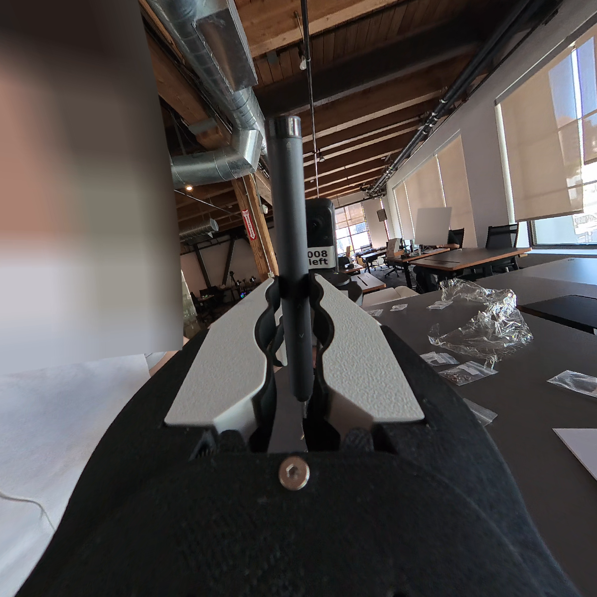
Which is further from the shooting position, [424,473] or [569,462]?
[569,462]

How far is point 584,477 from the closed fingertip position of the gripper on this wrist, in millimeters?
269

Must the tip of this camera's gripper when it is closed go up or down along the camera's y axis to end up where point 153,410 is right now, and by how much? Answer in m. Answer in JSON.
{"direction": "down", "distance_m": 0.043}

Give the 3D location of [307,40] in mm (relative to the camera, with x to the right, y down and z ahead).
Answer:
(68, -2043, 1981)

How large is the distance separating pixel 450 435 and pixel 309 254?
0.248 m

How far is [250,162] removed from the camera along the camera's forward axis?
290.1 cm

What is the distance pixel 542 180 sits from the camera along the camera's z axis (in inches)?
144.25

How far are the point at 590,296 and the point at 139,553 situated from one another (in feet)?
2.375

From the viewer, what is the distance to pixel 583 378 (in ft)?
0.931

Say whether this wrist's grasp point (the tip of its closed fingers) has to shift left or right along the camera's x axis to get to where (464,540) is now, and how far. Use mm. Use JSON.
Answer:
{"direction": "right", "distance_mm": 29}

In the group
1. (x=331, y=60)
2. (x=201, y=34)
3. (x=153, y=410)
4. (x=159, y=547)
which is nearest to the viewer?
(x=159, y=547)

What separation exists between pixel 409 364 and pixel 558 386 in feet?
1.114

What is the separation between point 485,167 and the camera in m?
4.496

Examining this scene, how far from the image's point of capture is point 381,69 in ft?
10.055

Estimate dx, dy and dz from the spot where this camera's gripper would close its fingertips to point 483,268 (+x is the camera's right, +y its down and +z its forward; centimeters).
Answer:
(190.7, -29.2, 242.0)

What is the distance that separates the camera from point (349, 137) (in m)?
4.820

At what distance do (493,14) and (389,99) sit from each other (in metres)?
1.387

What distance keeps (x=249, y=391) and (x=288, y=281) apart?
71 millimetres

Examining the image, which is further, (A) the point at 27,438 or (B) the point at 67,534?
(A) the point at 27,438

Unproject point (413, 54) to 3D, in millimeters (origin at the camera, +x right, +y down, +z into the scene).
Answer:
(1374, -2922, 3004)

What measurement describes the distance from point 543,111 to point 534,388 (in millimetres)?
5062

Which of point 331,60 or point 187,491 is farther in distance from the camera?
point 331,60

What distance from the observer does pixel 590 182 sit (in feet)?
10.344

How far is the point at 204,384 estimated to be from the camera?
0.073 metres

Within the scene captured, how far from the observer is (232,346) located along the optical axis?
0.086 metres

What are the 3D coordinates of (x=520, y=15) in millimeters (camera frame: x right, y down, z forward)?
(2288, -2919, 2580)

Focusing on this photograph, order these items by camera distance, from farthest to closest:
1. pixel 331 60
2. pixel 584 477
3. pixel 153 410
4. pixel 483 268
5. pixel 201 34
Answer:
pixel 331 60 > pixel 483 268 > pixel 201 34 > pixel 584 477 > pixel 153 410
